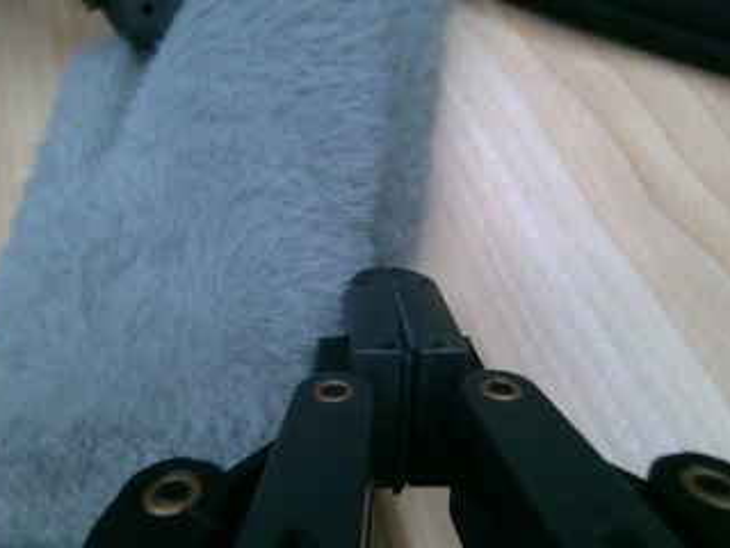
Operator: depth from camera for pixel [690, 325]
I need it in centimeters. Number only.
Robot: 12.0
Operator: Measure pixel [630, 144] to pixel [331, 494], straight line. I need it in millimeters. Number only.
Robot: 128
